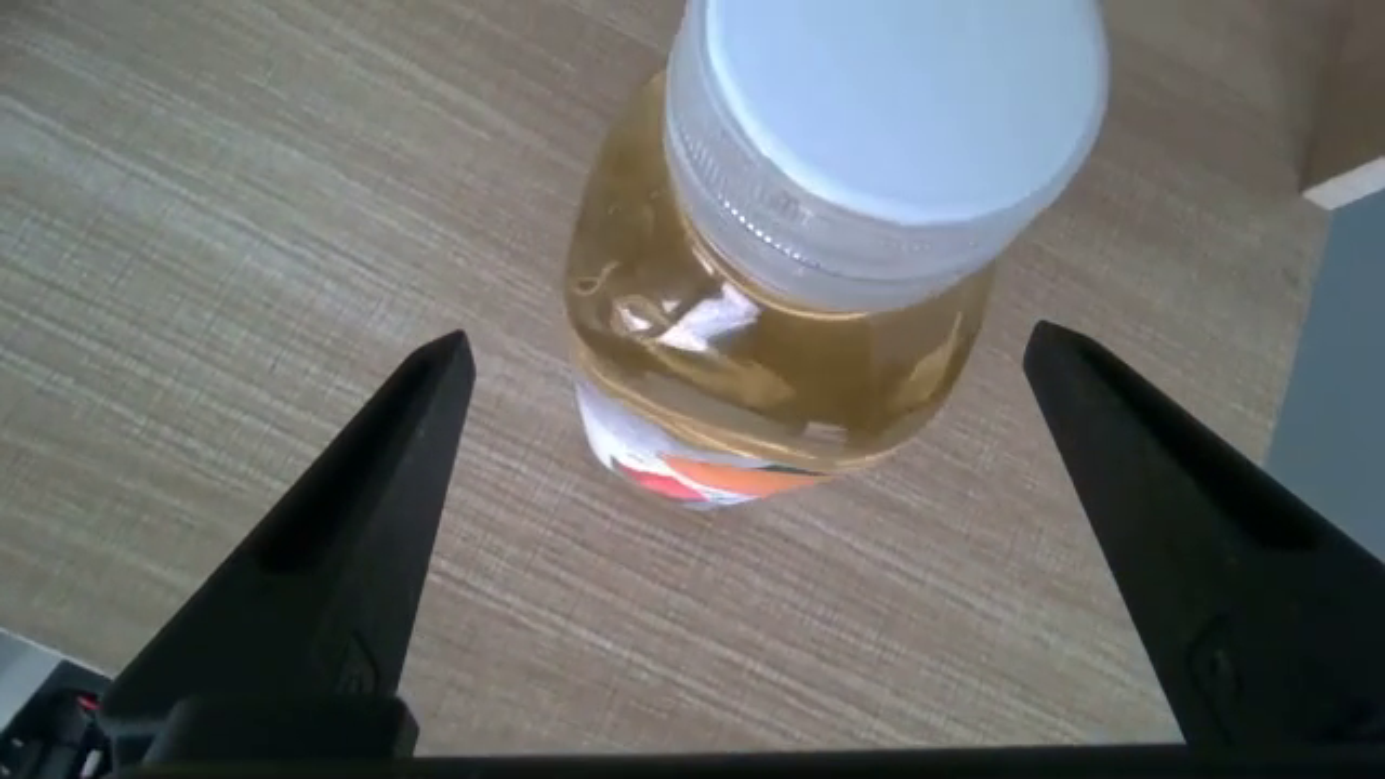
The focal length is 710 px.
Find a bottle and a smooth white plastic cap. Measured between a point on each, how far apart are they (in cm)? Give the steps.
Bottle: at (853, 137), depth ~ 5.7 cm
Smooth white plastic cap: at (920, 104), depth ~ 5.8 cm
Offset in the image plane ~ 0.6 cm
Depth offset = 5.8 - 5.7 = 0.1 cm
Straight-line distance = sqrt(offset in the image plane**2 + depth offset**2) = sqrt(0.6**2 + 0.1**2) = 0.6 cm
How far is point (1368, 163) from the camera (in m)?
0.268
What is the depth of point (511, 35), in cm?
25.1
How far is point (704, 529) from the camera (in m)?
0.229
